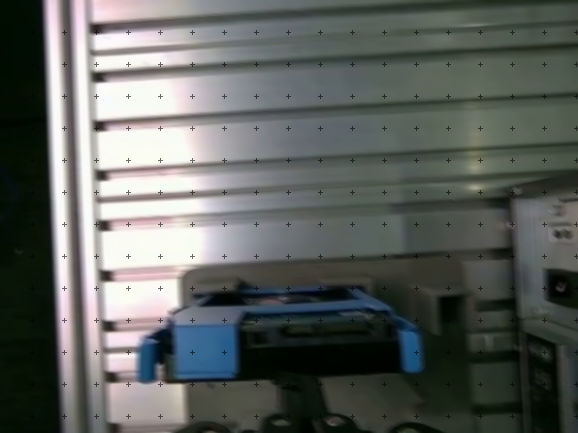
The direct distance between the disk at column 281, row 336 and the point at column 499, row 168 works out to 248 millimeters.
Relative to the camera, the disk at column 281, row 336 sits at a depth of 180 millimeters.
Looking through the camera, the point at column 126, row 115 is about 338 millimeters away.
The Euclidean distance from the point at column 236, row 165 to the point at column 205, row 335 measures 186 millimeters.
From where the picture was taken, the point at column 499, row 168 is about 341 millimeters away.
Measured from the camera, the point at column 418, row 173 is 339 millimeters away.
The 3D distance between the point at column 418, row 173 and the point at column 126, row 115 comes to 234 millimeters.
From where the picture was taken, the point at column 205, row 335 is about 175 millimeters away.
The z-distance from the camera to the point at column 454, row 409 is 327 millimeters.
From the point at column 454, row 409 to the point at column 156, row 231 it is 267 millimeters.
